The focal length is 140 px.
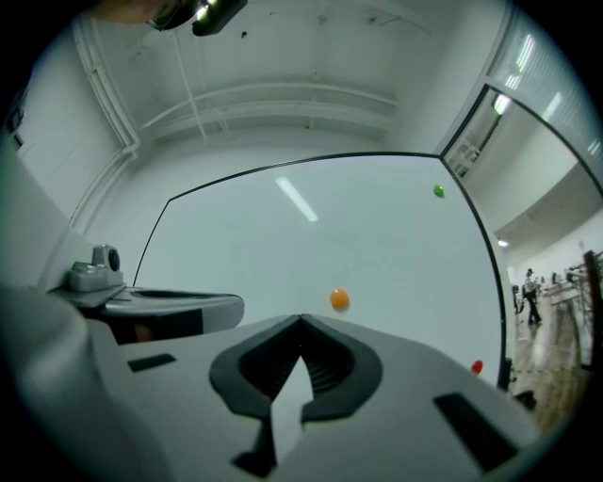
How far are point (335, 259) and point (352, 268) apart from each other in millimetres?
35

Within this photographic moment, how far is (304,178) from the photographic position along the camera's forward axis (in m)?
0.37

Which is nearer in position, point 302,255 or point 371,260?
point 371,260

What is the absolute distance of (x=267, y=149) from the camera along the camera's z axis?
56.83 inches

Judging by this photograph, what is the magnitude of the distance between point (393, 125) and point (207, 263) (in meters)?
2.40

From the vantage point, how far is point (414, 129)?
1050 millimetres

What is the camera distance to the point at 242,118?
160.6 cm

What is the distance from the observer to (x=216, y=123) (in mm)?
1601

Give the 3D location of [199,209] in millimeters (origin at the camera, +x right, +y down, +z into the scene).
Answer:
(-364, -111, 431)

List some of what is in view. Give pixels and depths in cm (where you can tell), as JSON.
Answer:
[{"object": "orange magnet", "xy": [338, 298], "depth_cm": 22.4}, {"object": "whiteboard", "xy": [283, 254], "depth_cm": 28.3}, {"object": "green magnet", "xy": [437, 192]}]

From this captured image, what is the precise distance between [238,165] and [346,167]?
4.476ft

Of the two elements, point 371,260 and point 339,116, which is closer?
point 371,260

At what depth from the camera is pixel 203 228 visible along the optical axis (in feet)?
1.25

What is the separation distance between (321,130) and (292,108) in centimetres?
55.7

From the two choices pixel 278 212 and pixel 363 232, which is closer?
pixel 363 232

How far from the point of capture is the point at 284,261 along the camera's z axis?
0.28 m

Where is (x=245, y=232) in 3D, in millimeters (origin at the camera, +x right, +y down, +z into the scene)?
(-139, -19, 331)

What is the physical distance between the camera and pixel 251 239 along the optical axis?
0.32 m
